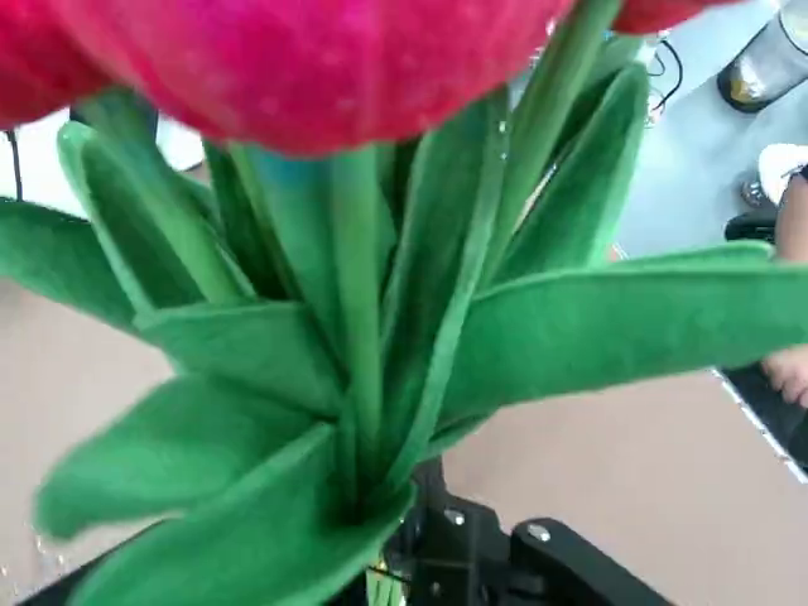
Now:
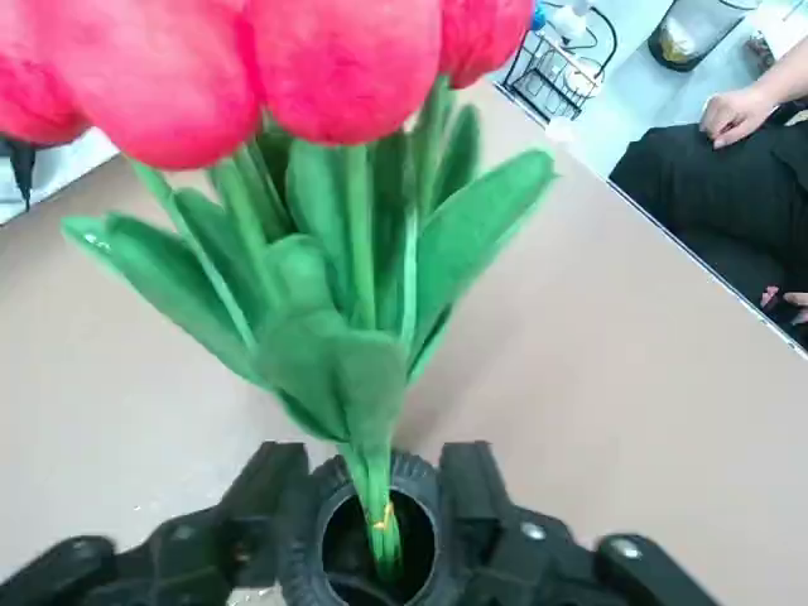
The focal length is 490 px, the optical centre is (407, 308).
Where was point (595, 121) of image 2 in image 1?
[646, 153]
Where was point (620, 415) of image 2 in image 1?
[585, 470]
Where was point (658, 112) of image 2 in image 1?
[714, 150]
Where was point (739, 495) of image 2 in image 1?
[679, 558]
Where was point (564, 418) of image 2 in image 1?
[535, 464]
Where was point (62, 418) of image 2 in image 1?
[115, 395]
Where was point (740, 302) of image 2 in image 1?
[722, 383]
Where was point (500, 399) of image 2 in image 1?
[481, 438]
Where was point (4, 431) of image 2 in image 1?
[70, 398]
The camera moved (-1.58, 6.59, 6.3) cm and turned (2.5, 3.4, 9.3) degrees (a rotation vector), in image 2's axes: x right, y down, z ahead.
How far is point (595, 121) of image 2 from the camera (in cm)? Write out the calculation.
Match in image 1: (646, 153)
Lens distortion: small
Corrected for the turn = (646, 153) rotated by (-2.5, -3.4, -9.3) degrees = (583, 147)
Disparity in y = 147 - 121 = 26 px
Pixels from centre = 147 - 308 = -161 px
Depth = (focal length * move down - pixels from centre * move ahead) / disparity = (490 * 6.59 - (-161) * 6.3) / 26 = (3229.1 - (-1014.3)) / 26 = 4243.4 / 26 = 163.2 cm
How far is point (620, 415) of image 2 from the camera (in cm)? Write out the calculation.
Match in image 1: (585, 470)
Lens distortion: small
Corrected for the turn = (585, 470) rotated by (-2.5, -3.4, -9.3) degrees = (580, 462)
Disparity in y = 462 - 415 = 47 px
Pixels from centre = 462 - 308 = 154 px
Depth = (focal length * move down - pixels from centre * move ahead) / disparity = (490 * 6.59 - 154 * 6.3) / 47 = (3229.1 - 970.2) / 47 = 2258.9 / 47 = 48.1 cm
